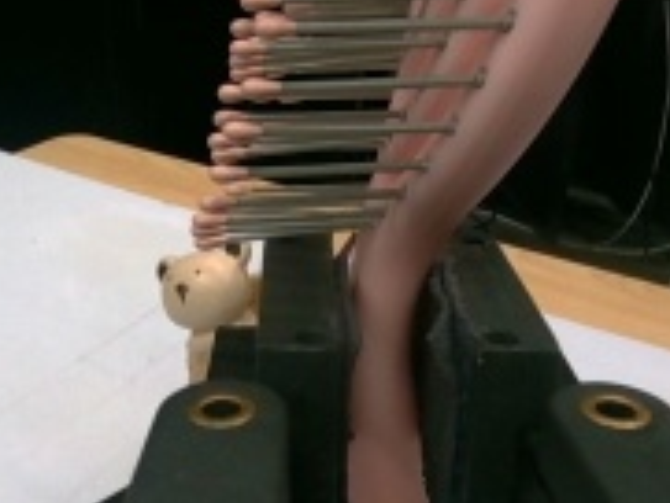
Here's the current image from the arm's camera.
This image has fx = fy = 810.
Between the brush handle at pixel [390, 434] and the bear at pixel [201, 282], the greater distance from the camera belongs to the bear.
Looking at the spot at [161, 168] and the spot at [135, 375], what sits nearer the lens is the spot at [135, 375].
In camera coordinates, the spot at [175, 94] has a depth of 61.2 in.
